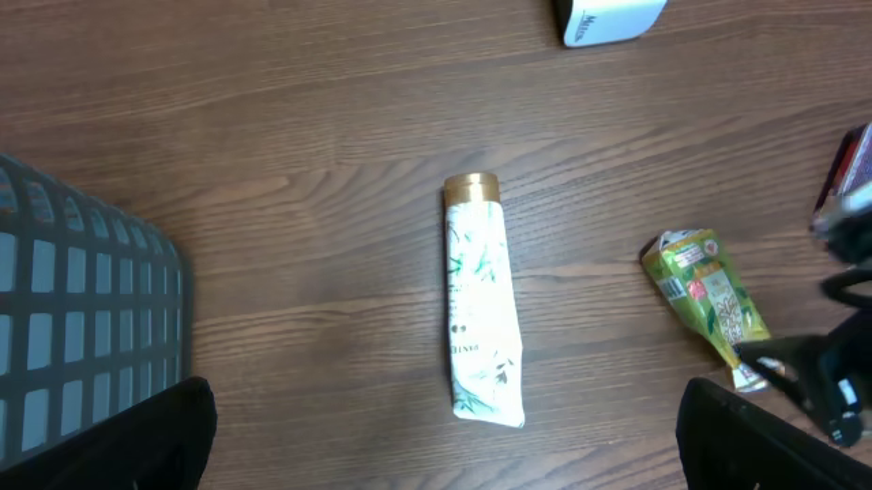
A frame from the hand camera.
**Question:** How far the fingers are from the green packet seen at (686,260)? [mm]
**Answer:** 343 mm

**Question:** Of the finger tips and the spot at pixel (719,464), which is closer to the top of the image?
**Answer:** the finger tips

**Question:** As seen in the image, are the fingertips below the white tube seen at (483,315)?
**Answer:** yes

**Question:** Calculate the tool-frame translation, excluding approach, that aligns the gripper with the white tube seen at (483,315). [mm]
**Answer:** 36 mm to the right; 133 mm down

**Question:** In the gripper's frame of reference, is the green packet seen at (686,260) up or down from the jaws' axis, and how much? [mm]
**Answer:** 100 mm down

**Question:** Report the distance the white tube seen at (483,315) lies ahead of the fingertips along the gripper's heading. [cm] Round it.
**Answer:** 22 cm

